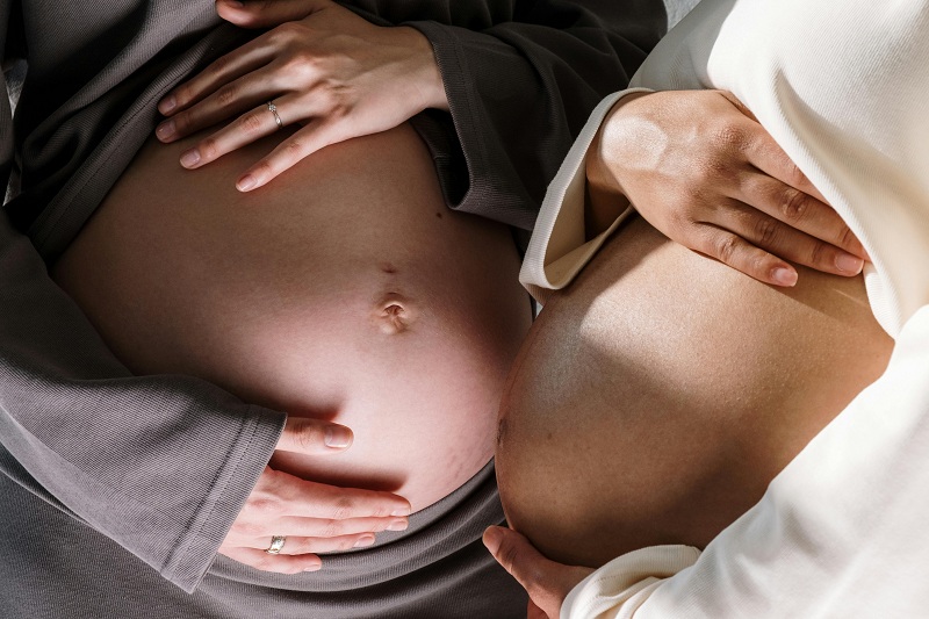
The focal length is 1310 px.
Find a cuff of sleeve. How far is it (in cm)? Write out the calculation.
Pixel: (568, 216)
Opposite edges: (540, 302), (614, 93)
Span in the image = √((614 - 540)² + (302 - 93)²) = 222 px
Physical span ≈ 13.0 cm
Distance = focal length · physical span / span in the image = 1310 · 13.0 / 222 = 76.7 cm
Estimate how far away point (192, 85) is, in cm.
84.7
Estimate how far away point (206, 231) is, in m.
0.821
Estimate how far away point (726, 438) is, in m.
0.672
